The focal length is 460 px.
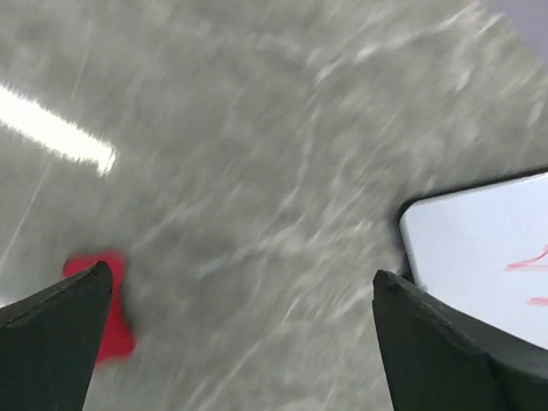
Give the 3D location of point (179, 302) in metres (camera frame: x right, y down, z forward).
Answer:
(-0.069, 0.071, 0.330)

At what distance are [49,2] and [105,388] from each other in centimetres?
25.9

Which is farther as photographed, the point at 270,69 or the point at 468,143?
the point at 468,143

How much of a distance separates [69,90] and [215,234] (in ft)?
0.46

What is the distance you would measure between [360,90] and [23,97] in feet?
0.82

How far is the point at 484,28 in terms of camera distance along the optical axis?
0.43 m

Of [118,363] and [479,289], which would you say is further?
[479,289]

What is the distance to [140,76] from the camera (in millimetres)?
309

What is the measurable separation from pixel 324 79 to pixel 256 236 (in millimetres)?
135

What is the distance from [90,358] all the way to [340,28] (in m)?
0.32

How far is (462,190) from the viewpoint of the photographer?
1.184 feet

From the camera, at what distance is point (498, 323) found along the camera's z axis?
37.9 cm

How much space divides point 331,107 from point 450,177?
140mm

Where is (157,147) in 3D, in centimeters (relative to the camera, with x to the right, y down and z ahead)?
(-8.1, -4.0, 31.7)

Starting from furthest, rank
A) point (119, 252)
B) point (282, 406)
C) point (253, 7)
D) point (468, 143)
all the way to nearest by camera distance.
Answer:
point (468, 143), point (282, 406), point (253, 7), point (119, 252)

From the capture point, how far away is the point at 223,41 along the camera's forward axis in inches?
13.03

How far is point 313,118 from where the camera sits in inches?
14.33

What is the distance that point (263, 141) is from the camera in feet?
1.14

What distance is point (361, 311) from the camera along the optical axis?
395 mm

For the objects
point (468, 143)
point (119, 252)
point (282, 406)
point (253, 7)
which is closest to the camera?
point (119, 252)

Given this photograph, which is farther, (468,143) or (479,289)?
(468,143)

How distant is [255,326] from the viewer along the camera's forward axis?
0.35m

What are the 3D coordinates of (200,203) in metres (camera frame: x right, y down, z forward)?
(-0.054, -0.001, 0.332)
